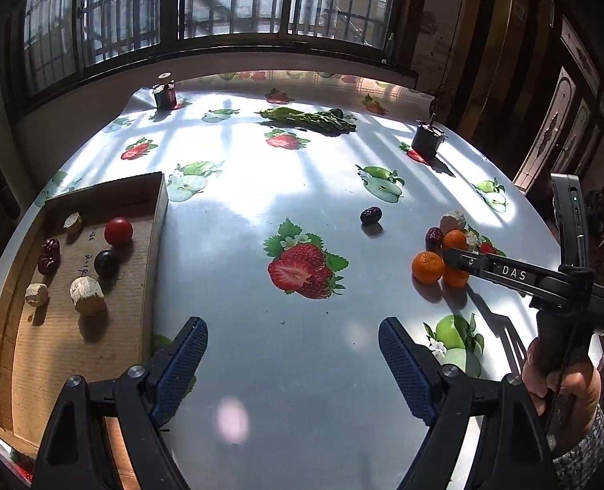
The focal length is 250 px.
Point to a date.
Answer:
(49, 255)

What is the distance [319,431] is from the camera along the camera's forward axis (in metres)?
0.131

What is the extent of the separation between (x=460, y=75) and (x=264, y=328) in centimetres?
161.6

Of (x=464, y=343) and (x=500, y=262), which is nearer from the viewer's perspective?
(x=500, y=262)

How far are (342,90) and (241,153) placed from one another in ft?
1.364

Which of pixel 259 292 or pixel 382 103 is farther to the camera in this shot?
pixel 382 103

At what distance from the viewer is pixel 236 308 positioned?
18.5 cm

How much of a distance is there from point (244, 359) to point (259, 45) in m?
1.316

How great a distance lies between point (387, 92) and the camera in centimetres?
57.8

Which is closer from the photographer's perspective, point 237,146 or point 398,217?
point 398,217

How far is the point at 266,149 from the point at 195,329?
1.025ft

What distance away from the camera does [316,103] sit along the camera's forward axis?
0.555m

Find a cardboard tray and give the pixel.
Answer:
(149, 238)

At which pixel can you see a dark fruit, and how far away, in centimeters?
(106, 263), 17.0 centimeters

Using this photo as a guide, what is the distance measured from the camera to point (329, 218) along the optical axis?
26.5 centimetres

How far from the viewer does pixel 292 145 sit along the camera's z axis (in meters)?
0.370

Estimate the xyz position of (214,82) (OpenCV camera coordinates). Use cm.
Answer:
(-23.1, -44.3, 52.9)

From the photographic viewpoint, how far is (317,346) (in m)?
0.173

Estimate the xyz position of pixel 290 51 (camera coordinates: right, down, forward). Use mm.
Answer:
(-44, -945, 930)

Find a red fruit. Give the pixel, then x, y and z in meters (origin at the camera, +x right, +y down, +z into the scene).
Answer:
(119,230), at (-0.175, -0.015, 0.190)

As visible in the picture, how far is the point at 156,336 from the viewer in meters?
0.157

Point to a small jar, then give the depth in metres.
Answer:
(164, 96), 0.457 metres
